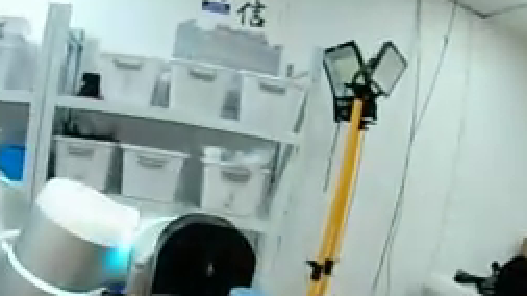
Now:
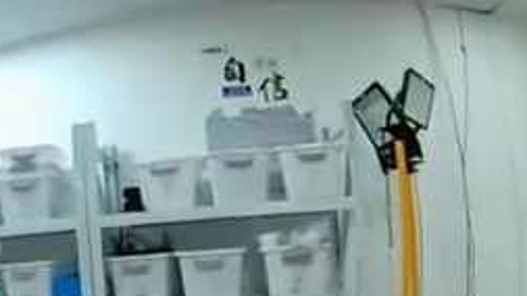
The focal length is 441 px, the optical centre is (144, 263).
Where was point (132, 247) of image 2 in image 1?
[77, 129]
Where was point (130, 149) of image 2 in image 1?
[97, 35]
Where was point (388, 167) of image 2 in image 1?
[340, 118]
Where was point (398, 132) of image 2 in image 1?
[361, 92]
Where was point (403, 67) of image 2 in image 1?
[383, 38]
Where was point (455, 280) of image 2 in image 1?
[375, 236]
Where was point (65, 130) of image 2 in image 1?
[39, 5]
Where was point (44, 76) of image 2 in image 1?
out of view
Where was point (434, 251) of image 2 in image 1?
[362, 204]
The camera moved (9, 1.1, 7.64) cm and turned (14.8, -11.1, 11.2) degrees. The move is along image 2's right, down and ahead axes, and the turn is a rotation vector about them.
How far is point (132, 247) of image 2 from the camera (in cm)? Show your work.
Same point in image 1: (77, 129)
Lens distortion: too large to triangulate
Depth by eye ≈ 226.7 cm
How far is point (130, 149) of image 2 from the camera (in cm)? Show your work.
Same point in image 1: (97, 35)
Lens distortion: too large to triangulate
Depth by eye ≈ 240.3 cm
